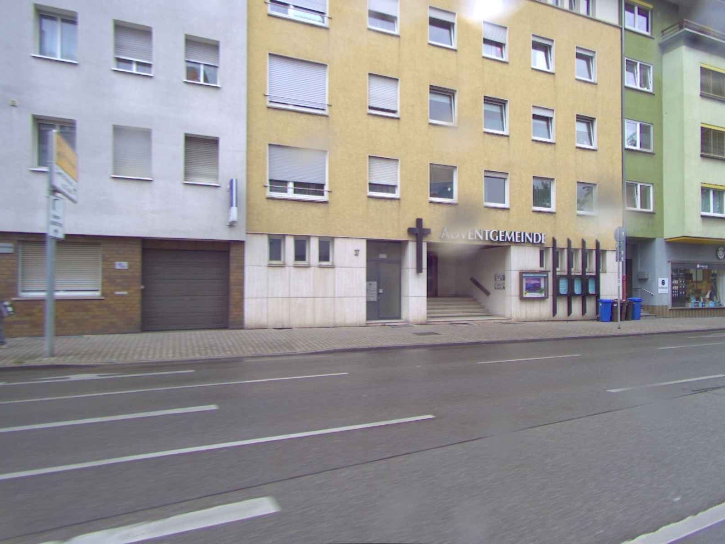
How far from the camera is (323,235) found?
15.7 metres

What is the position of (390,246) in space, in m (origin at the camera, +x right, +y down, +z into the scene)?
(1.11, -0.94, 17.16)

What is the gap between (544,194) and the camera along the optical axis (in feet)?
65.1

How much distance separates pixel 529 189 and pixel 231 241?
12.3 meters

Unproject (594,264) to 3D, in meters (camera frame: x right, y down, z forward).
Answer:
(10.56, -0.35, 19.91)

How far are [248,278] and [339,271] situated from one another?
10.0 ft

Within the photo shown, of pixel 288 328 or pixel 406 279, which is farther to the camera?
pixel 406 279

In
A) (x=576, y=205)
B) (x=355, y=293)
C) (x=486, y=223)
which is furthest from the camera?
(x=576, y=205)

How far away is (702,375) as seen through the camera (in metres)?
6.91

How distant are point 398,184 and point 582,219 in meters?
9.24

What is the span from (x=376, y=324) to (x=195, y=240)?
21.1 feet

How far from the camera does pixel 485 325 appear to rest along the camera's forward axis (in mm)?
15616

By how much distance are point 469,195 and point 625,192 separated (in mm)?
11138

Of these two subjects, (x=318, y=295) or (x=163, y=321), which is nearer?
(x=163, y=321)

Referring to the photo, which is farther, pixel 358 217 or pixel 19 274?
pixel 358 217

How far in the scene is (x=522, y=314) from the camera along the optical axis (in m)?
18.5

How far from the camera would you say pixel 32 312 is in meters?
12.5

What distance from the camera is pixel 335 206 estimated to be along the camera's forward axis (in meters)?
15.6

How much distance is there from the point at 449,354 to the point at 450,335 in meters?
3.55

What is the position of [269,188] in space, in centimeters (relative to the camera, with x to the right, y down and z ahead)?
(-306, -265, 1492)

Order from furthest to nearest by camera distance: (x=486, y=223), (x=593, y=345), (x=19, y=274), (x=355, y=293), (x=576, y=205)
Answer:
(x=576, y=205) > (x=486, y=223) > (x=355, y=293) > (x=19, y=274) > (x=593, y=345)

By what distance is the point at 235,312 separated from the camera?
14426mm

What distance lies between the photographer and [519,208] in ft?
60.6
